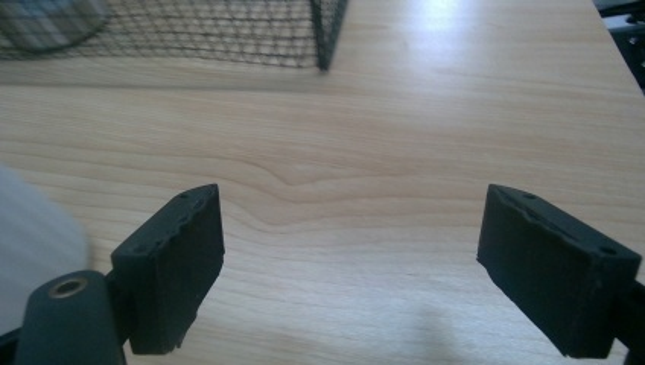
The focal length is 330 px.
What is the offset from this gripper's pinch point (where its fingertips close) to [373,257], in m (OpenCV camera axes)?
(0.015, 0.028, 0.038)

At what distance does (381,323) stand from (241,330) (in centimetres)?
5.8

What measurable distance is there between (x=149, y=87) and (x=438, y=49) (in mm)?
214

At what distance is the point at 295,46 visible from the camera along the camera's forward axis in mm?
257

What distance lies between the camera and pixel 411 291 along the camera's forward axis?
0.459 feet

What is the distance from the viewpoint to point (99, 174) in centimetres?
19.7

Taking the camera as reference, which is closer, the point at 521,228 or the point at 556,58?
the point at 521,228

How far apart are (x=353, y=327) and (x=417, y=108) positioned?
5.27 inches

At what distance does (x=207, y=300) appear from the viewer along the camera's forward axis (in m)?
0.146

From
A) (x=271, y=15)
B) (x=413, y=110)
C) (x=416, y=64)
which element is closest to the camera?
(x=413, y=110)

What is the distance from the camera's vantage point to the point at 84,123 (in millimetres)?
227

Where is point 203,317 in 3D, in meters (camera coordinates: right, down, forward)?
(-0.051, 0.058, 0.141)

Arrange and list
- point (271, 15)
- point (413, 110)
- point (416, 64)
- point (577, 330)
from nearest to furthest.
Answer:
point (577, 330), point (413, 110), point (416, 64), point (271, 15)

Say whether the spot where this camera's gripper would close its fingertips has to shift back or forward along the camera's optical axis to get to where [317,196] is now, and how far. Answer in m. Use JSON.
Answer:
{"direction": "forward", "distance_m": 0.061}

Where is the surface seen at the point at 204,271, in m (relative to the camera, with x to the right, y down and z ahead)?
(-0.030, 0.023, 0.083)

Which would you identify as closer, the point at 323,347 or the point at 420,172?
the point at 323,347

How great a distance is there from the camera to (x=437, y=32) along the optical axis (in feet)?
0.818

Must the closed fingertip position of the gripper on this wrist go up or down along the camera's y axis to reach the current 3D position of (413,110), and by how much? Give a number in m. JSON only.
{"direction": "up", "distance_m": 0.051}

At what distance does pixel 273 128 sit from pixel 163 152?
6.9cm

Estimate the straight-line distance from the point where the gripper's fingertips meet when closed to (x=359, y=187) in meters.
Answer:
0.063

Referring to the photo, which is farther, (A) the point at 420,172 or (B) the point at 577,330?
(A) the point at 420,172

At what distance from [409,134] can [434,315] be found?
0.101 meters

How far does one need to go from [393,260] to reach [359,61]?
0.152 meters

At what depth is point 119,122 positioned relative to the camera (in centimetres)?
22.4

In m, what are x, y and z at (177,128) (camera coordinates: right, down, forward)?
(-0.094, -0.035, 0.215)

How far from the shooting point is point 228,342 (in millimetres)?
134

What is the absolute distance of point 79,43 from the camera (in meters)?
0.298
